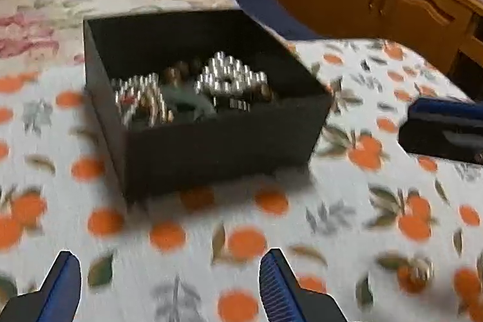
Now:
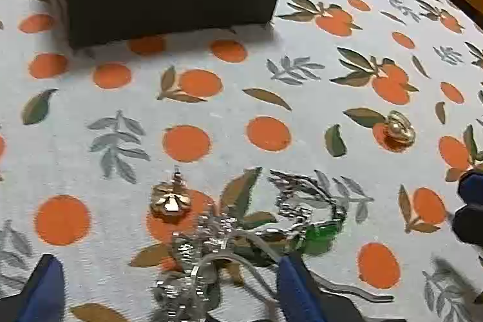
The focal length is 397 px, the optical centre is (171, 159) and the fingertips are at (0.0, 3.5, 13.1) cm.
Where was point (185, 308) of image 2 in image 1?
out of view
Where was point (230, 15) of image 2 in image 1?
[272, 161]
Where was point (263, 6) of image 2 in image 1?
[303, 152]
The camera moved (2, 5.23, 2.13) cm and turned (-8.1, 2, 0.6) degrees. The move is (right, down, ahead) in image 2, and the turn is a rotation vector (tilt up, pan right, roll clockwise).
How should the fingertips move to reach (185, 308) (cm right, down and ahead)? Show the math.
In image 1: out of view, so can't triangulate
Estimated depth ~ 11.6 cm
Right of the camera ~ 0.4 cm
Down from the camera ~ 4.6 cm
Offset = (right, down, depth) - fingertips = (0.4, 4.6, 11.6) - (0.0, 3.5, 13.1) = (0.4, 1.1, -1.5) cm
Between the fingers? yes
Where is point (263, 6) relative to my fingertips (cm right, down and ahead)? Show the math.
In image 1: (303, 152)
Lens distortion: too large to triangulate
Estimated depth ~ 22.2 cm
Right of the camera ~ 5.6 cm
Down from the camera ~ -9.2 cm
Offset = (right, down, depth) - fingertips = (5.6, -9.2, 22.2) - (0.0, 3.5, 13.1) = (5.6, -12.7, 9.1) cm
Between the fingers? no
